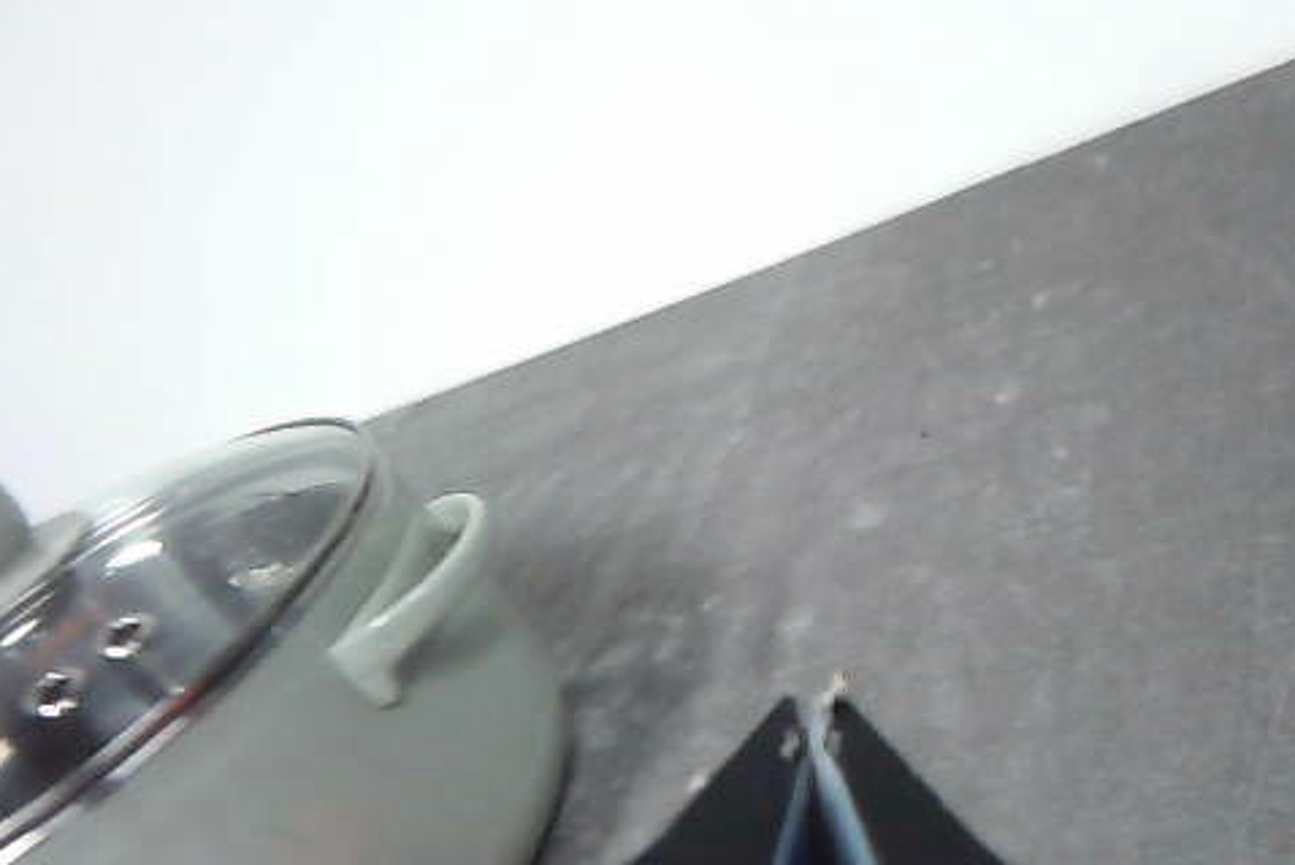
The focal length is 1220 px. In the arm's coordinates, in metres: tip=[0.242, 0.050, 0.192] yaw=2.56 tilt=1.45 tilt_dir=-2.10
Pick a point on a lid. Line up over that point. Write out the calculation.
Lid: pixel (82, 630)
Going straight down, the gripper lands: below the picture
Error right in the picture ≈ -0.256 m
Error up in the picture ≈ 0.203 m
Picture right, in the arm's axes = (cos(yaw), sin(yaw)) = (cos(2.56), sin(2.56)) = (-0.836, 0.549)
Picture up, in the arm's axes = (-sin(yaw), cos(yaw)) = (-0.549, -0.836)
Move = error right × picture right + error up × picture up = -0.256 × (-0.836, 0.549) + 0.203 × (-0.549, -0.836) = (0.103, -0.310) m
Target = tip + move = (0.242, 0.050) + (0.103, -0.310) = (0.345, -0.260) m
Length of the move = √(0.103² + (-0.310)²) = 0.327 m
Lined up before moving (within 0.02 m)? 0.327 ≥ 0.02, so no
